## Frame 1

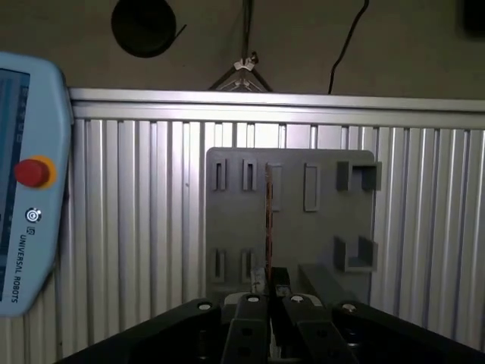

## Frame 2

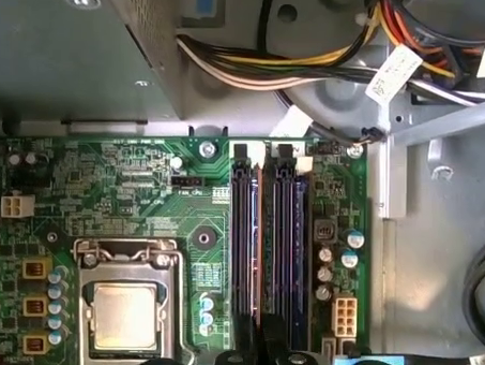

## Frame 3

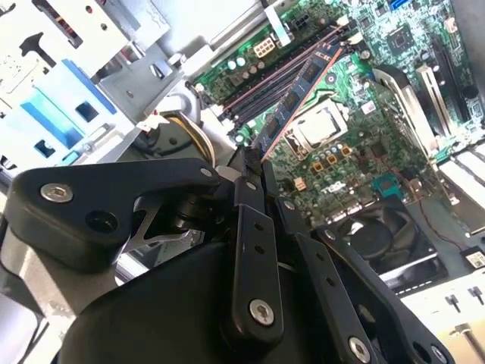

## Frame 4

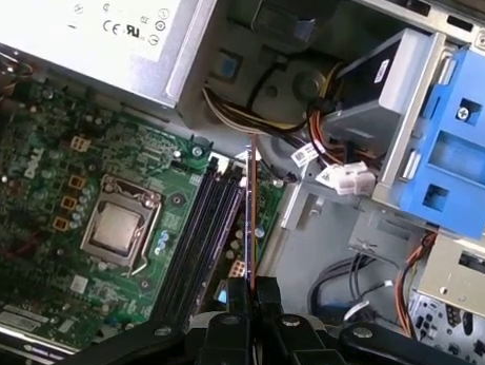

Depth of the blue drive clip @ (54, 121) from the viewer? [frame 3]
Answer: The depth of the blue drive clip @ (54, 121) is 18.9 cm.
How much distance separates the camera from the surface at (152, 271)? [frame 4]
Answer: The camera sees the surface at (152, 271) at a depth of 34.7 cm.
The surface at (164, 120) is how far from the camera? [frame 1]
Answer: The depth of the surface at (164, 120) is 36.6 cm.
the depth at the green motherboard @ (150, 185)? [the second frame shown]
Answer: The camera's distance to the green motherboard @ (150, 185) comes out to 20.6 cm.
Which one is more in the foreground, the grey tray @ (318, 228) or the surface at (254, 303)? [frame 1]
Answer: The nearer to the camera, of the grey tray @ (318, 228) and the surface at (254, 303), is the surface at (254, 303).
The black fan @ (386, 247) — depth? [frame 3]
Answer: Seen from the camera, the black fan @ (386, 247) lies at a depth of 28.5 cm.
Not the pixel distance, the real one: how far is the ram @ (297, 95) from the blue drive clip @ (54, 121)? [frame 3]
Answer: Measured point to point, the ram @ (297, 95) and the blue drive clip @ (54, 121) are 15.3 cm apart.
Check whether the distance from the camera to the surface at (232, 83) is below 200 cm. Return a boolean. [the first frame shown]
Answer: True
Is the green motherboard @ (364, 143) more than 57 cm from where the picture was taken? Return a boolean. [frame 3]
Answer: False
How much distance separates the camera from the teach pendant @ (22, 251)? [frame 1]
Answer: The camera is separated from the teach pendant @ (22, 251) by 33.4 cm.
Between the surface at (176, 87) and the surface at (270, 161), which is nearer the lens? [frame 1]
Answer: Between the surface at (270, 161) and the surface at (176, 87), the one that comes first in depth is the surface at (270, 161).
